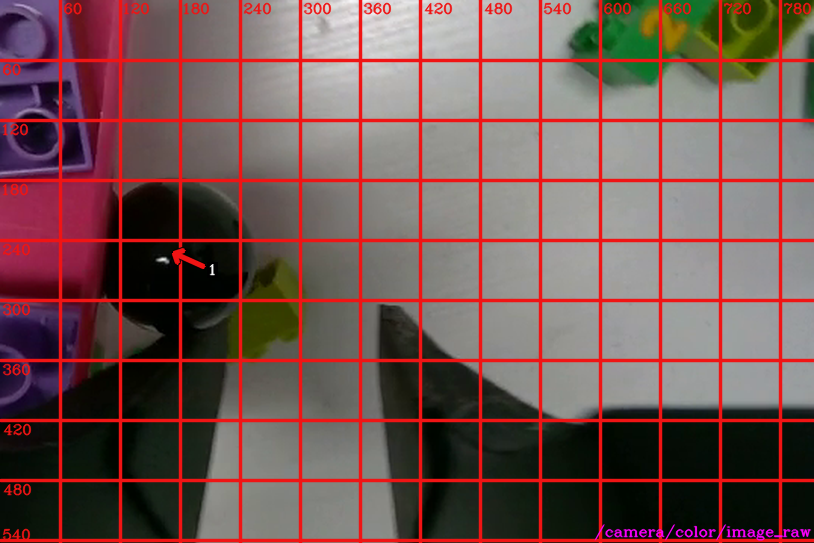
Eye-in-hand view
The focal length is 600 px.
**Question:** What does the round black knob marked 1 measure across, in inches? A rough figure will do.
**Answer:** 1 inch

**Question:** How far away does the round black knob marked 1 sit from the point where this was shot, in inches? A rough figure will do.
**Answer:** 4 inches

